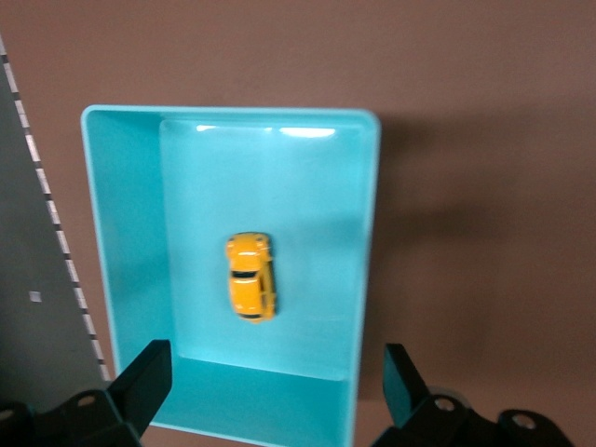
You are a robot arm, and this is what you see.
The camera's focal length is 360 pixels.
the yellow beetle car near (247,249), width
4.6 cm
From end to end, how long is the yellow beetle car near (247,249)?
10.0 cm
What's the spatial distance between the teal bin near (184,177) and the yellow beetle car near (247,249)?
11.0 cm
